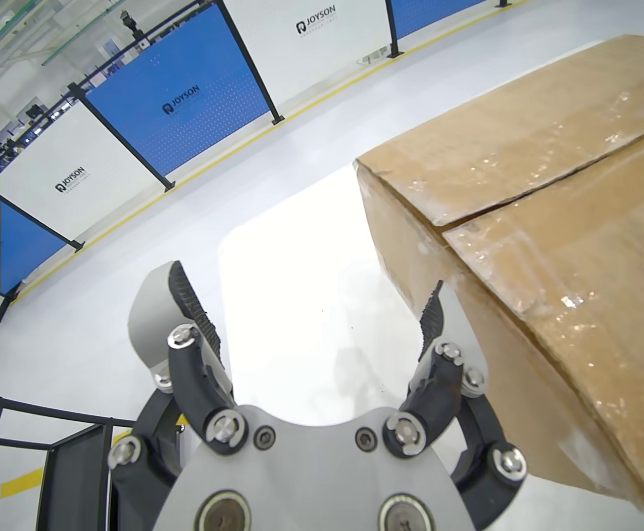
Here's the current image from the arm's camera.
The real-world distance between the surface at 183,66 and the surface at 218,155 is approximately 0.82 m.
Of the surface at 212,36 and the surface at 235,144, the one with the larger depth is the surface at 235,144.
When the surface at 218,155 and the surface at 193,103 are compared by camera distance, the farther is the surface at 218,155.
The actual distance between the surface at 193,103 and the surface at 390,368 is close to 2.88 m.
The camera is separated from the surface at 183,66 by 2.01 m.
